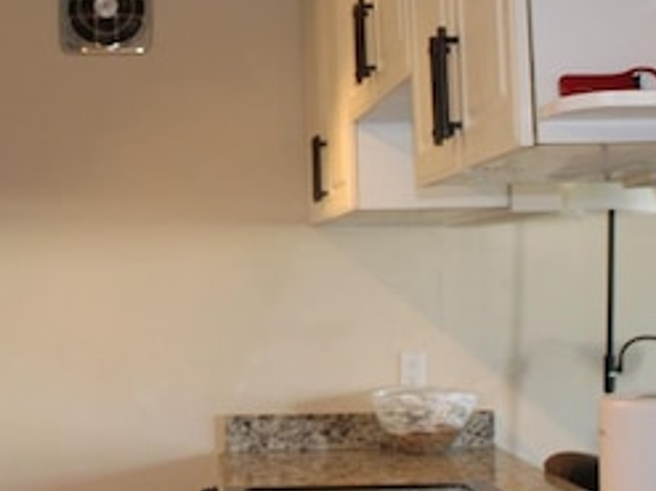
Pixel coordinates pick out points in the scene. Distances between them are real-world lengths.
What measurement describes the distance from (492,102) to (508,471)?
5.07 ft

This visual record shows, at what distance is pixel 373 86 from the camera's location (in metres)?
2.50

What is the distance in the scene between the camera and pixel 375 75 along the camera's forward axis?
8.15 ft

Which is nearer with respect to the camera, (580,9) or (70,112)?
(580,9)

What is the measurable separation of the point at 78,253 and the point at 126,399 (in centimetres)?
44

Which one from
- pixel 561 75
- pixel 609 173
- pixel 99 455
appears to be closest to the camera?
pixel 561 75

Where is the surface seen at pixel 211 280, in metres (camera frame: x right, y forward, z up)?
(-0.34, 3.40, -0.10)

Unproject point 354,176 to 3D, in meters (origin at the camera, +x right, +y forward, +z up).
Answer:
(0.06, 2.75, 0.16)

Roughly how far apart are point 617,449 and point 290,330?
6.34 feet

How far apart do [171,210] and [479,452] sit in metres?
1.09

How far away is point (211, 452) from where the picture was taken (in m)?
3.38

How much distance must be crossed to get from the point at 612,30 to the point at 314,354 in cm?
198

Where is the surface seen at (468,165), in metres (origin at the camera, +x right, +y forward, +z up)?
(0.21, 1.87, 0.12)

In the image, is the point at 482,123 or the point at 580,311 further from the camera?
the point at 580,311

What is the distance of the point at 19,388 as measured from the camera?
3287 millimetres

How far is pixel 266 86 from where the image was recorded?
3.45m

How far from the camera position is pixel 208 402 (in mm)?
3379

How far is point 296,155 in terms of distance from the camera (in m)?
3.45

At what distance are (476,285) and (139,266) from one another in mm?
974

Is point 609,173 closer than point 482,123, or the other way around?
point 482,123

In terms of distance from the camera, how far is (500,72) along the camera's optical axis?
165cm

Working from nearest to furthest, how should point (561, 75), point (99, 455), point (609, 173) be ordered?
point (561, 75), point (609, 173), point (99, 455)

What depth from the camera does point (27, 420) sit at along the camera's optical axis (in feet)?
10.8
